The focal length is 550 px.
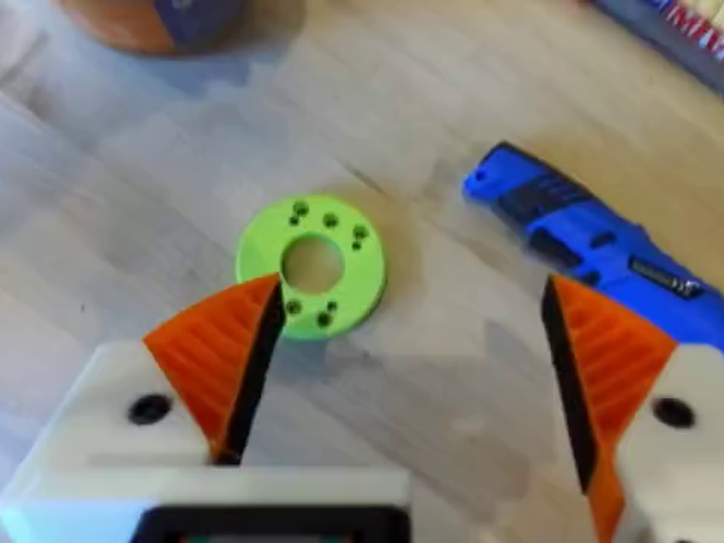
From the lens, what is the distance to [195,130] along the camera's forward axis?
0.358m

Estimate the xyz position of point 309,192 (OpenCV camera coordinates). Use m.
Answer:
(-0.033, -0.051, 0.356)

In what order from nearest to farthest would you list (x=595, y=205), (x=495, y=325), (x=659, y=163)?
(x=595, y=205)
(x=495, y=325)
(x=659, y=163)

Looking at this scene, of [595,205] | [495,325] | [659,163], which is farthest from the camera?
[659,163]

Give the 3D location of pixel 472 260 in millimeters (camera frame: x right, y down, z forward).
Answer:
(73, -7, 356)

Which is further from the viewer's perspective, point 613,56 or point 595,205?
point 613,56

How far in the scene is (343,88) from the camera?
372 mm

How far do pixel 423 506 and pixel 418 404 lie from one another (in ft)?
0.192

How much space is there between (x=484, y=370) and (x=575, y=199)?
0.389 feet

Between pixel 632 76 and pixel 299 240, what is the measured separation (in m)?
0.274

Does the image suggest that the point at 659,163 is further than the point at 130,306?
Yes

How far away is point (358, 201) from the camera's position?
35.8cm

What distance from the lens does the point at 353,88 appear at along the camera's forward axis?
373mm

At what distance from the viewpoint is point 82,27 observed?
0.334m

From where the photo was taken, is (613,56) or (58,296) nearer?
(58,296)

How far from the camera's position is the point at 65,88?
0.357 m

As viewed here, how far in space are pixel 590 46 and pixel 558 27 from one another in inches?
1.06

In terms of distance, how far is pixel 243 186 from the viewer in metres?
0.354

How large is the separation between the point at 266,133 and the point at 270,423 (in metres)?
0.182

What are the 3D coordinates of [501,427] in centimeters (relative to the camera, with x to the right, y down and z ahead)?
(8.7, 9.7, 33.9)

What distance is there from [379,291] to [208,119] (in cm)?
15.7

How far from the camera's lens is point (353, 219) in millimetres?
334

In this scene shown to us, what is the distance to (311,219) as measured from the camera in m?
0.333
